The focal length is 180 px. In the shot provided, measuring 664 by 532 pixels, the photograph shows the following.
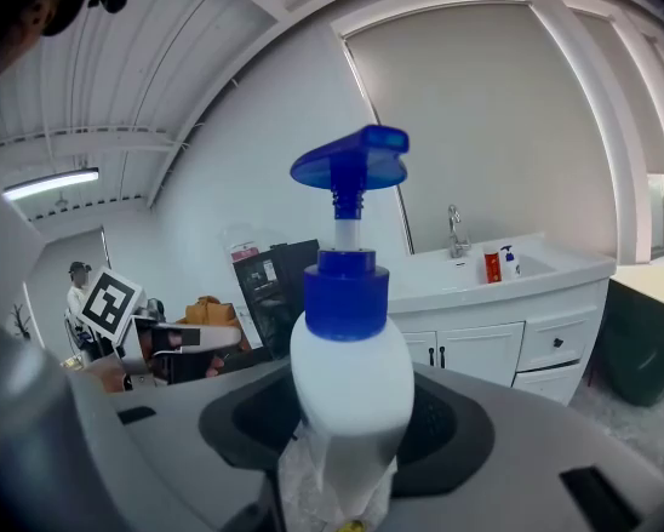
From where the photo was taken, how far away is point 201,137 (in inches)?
61.75

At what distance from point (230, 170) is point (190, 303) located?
222.5 centimetres

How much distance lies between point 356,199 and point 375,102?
131.7cm

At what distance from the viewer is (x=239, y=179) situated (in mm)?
1406

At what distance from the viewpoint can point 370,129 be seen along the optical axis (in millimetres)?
48

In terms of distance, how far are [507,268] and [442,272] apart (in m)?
0.296

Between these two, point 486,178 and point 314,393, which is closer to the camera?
point 314,393

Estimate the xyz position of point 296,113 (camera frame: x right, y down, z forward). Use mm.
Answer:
(-264, -1039, 1034)

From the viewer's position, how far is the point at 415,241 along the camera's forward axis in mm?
1036

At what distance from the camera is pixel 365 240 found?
1.051m

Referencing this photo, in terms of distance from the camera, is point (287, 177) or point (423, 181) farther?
point (287, 177)

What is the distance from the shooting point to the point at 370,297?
0.071m

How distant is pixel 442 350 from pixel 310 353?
0.632 metres

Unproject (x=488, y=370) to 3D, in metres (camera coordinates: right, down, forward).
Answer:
(0.538, 0.370, 0.455)

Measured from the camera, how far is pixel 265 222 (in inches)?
53.99

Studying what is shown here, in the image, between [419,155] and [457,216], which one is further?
[419,155]

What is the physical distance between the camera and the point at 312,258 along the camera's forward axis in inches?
42.70

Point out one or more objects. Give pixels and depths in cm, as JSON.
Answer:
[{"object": "white pump bottle", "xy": [348, 376], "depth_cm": 6.9}]
